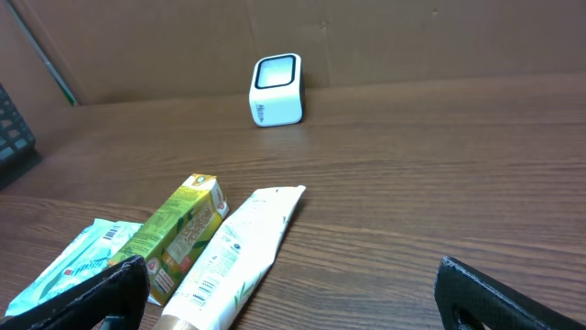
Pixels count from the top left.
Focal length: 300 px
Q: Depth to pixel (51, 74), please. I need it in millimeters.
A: approx. 899 mm
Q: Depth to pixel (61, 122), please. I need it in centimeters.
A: approx. 82.0 cm
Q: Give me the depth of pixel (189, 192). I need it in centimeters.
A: approx. 32.9 cm
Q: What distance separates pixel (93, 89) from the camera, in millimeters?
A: approx. 878 mm
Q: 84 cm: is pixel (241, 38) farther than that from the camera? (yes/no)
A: no
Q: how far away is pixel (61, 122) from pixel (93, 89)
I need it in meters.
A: approx. 0.132 m
